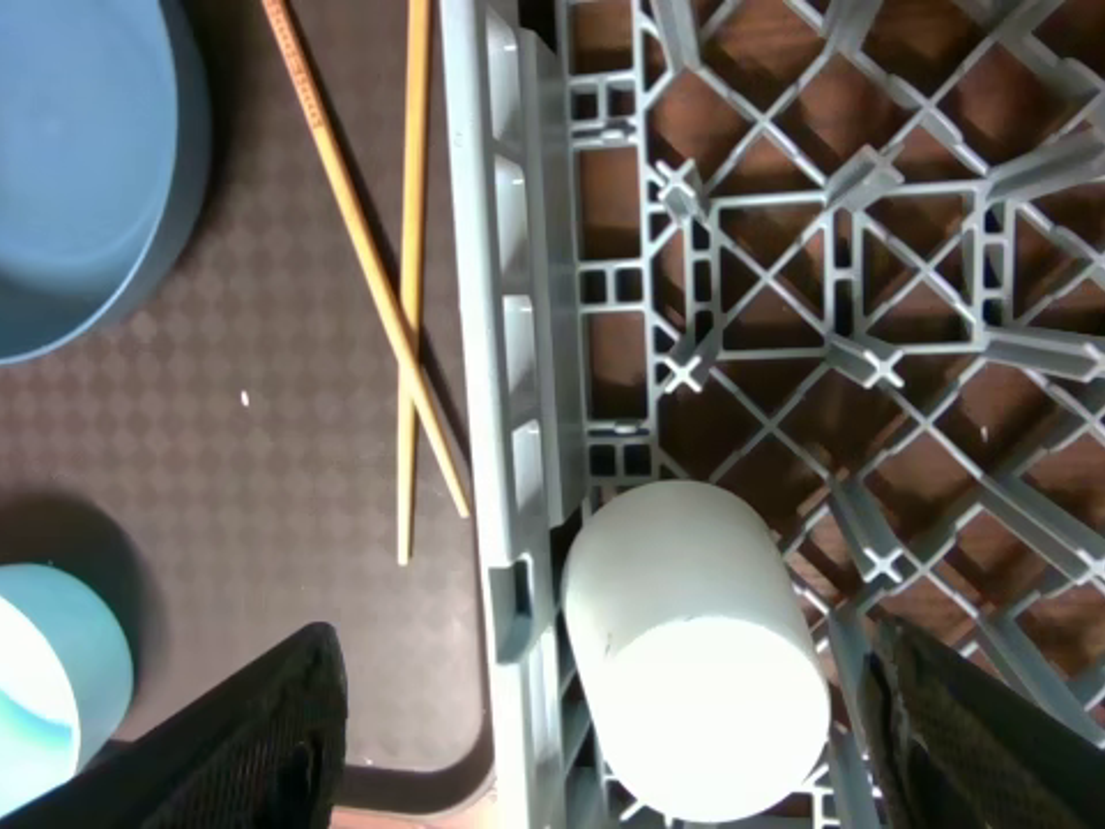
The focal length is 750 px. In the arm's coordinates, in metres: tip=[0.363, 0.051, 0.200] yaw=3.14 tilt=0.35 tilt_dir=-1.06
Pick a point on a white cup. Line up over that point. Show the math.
White cup: at (687, 629)
Going straight down, the gripper lands at: (686, 439)
Gap right in the picture ≈ 0.008 m
Gap up in the picture ≈ -0.027 m
Picture right, in the arm's axes = (cos(yaw), sin(yaw)) = (cos(3.14), sin(3.14)) = (-1.000, 0.002)
Picture up, in the arm's axes = (-sin(yaw), cos(yaw)) = (-0.002, -1.000)
Move = gap right × picture right + gap up × picture up = 0.008 × (-1.000, 0.002) + (-0.027) × (-0.002, -1.000) = (-0.008, 0.027) m
Target = tip + move = (0.363, 0.051) + (-0.008, 0.027) = (0.355, 0.078) m
Length of the move = √((-0.008)² + 0.027²) = 0.028 m
Lined up before the move (within 0.02 m)? 0.028 ≥ 0.02, so no
